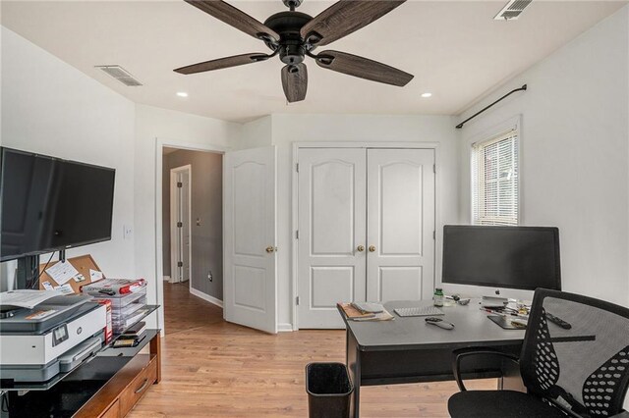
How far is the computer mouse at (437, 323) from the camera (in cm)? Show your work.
Opposite edges: (425, 318), (454, 327)
True size ≈ 17.5 cm
Apparent size = sqrt((454 - 425)^2 + (327 - 318)^2) = 30 px
Focal length ≈ 310 px
Depth = focal length * true size / apparent size = 310 * 17.5 / 30 = 180.8 cm
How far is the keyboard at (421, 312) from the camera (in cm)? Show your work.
Opposite edges: (394, 312), (442, 310)
True size ≈ 30.1 cm
Apparent size = sqrt((442 - 394)^2 + (312 - 310)^2) = 48 px
Depth = focal length * true size / apparent size = 310 * 30.1 / 48 = 194.4 cm
